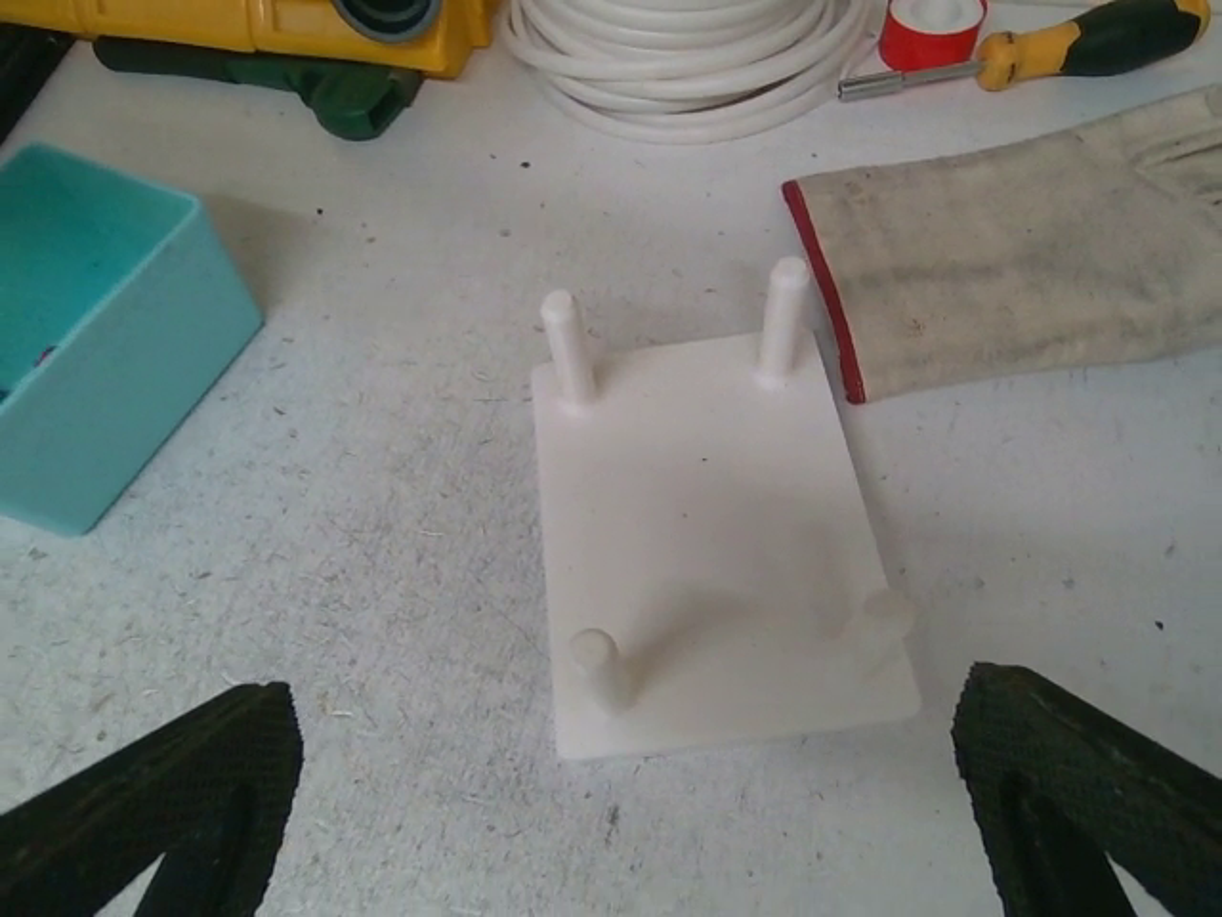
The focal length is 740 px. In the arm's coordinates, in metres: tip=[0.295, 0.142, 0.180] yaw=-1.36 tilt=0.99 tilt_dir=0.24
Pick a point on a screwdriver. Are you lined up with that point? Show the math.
Screwdriver: pixel (1117, 37)
Where the gripper would land, going straight down: (648, 816)
Error right in the image: about 0.244 m
Error up in the image: about 0.348 m
Image right, in the arm's axes = (cos(yaw), sin(yaw)) = (cos(-1.36), sin(-1.36)) = (0.209, -0.978)
Image up, in the arm's axes = (-sin(yaw), cos(yaw)) = (0.978, 0.209)
Move = error right * image right + error up * image up = 0.244 * (0.209, -0.978) + 0.348 * (0.978, 0.209) = (0.391, -0.166) m
Target = tip + move = (0.295, 0.142) + (0.391, -0.166) = (0.686, -0.024) m
Length of the move = sqrt(0.391^2 + (-0.166)^2) = 0.425 m
Lined up (within 0.02 m)? 0.425 >= 0.02, so no
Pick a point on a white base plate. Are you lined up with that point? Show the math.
White base plate: pixel (711, 539)
Where the gripper would land, going straight down: (648, 816)
Error right in the image: about 0.025 m
Error up in the image: about 0.090 m
Image right, in the arm's axes = (cos(yaw), sin(yaw)) = (cos(-1.36), sin(-1.36)) = (0.209, -0.978)
Image up, in the arm's axes = (-sin(yaw), cos(yaw)) = (0.978, 0.209)
Move = error right * image right + error up * image up = 0.025 * (0.209, -0.978) + 0.090 * (0.978, 0.209) = (0.093, -0.006) m
Target = tip + move = (0.295, 0.142) + (0.093, -0.006) = (0.388, 0.136) m
Length of the move = sqrt(0.093^2 + (-0.006)^2) = 0.093 m
Lined up (within 0.02 m)? 0.093 >= 0.02, so no
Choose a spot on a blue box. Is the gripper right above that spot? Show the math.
Blue box: pixel (128, 306)
Where the gripper would land, going straight down: (648, 816)
Error right in the image: about -0.194 m
Error up in the image: about 0.171 m
Image right, in the arm's axes = (cos(yaw), sin(yaw)) = (cos(-1.36), sin(-1.36)) = (0.209, -0.978)
Image up, in the arm's axes = (-sin(yaw), cos(yaw)) = (0.978, 0.209)
Move = error right * image right + error up * image up = -0.194 * (0.209, -0.978) + 0.171 * (0.978, 0.209) = (0.127, 0.225) m
Target = tip + move = (0.295, 0.142) + (0.127, 0.225) = (0.422, 0.367) m
Length of the move = sqrt(0.127^2 + 0.225^2) = 0.258 m
Lined up (within 0.02 m)? 0.258 >= 0.02, so no
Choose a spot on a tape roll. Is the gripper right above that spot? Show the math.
Tape roll: pixel (927, 33)
Where the gripper would land, going straight down: (648, 816)
Error right in the image: about 0.155 m
Error up in the image: about 0.364 m
Image right, in the arm's axes = (cos(yaw), sin(yaw)) = (cos(-1.36), sin(-1.36)) = (0.209, -0.978)
Image up, in the arm's axes = (-sin(yaw), cos(yaw)) = (0.978, 0.209)
Move = error right * image right + error up * image up = 0.155 * (0.209, -0.978) + 0.364 * (0.978, 0.209) = (0.388, -0.076) m
Target = tip + move = (0.295, 0.142) + (0.388, -0.076) = (0.683, 0.066) m
Length of the move = sqrt(0.388^2 + (-0.076)^2) = 0.395 m
Lined up (within 0.02 m)? 0.395 >= 0.02, so no
